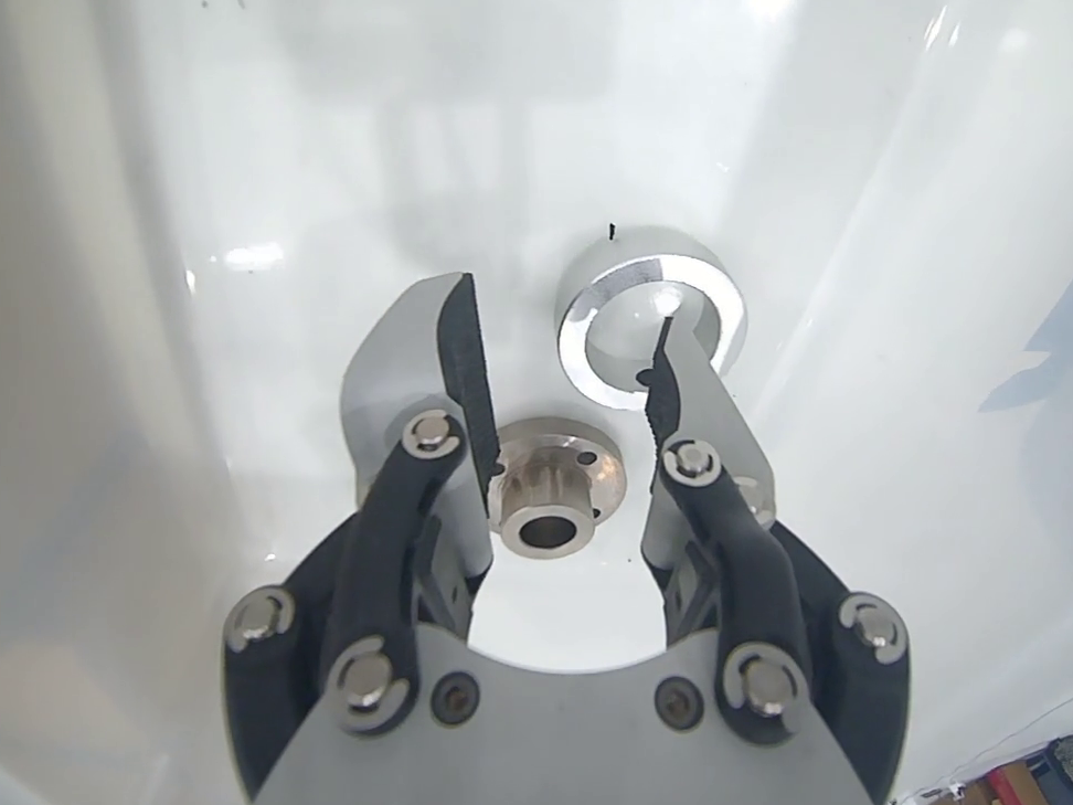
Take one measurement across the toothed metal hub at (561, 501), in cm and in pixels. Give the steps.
Actual size ≈ 4.7 cm
Edge pixels: (561, 417), (561, 558)
Size in the image = 558 − 417 = 141 px
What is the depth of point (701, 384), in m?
0.111
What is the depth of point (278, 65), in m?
0.108
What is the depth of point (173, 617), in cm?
15.3
